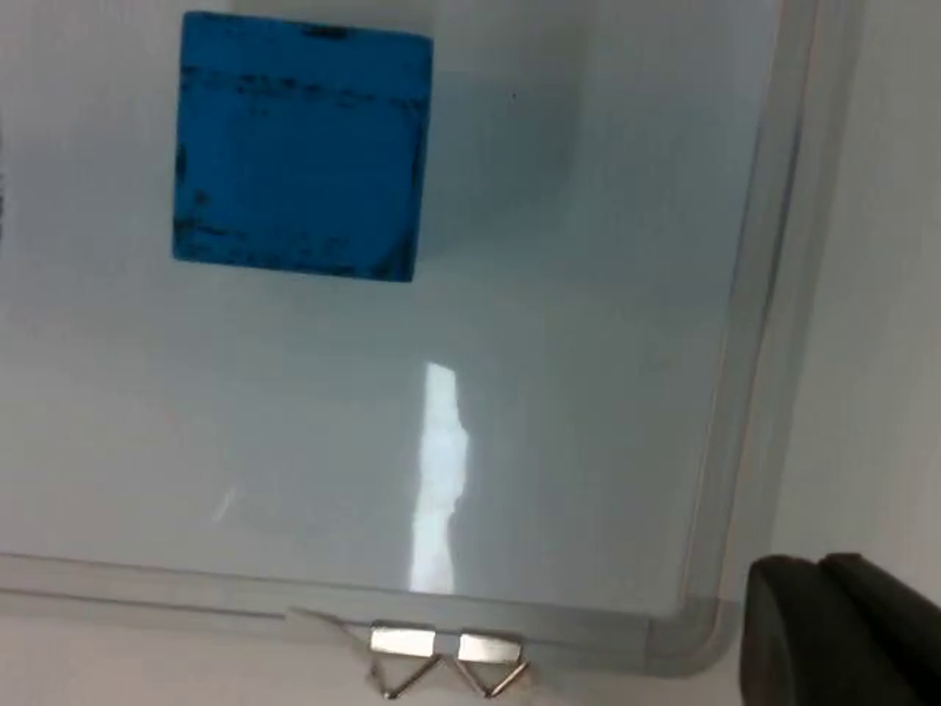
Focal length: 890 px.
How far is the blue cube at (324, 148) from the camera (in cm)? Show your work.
Real span: about 5.0 cm
Opposite edges: (176, 135), (425, 158)
Apparent span = sqrt((425 - 176)^2 + (158 - 135)^2) = 250 px
Depth = focal length * real span / apparent span = 890 * 5.0 / 250 = 17.8 cm
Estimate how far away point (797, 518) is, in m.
0.257
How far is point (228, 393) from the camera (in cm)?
24.4
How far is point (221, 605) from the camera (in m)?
0.255
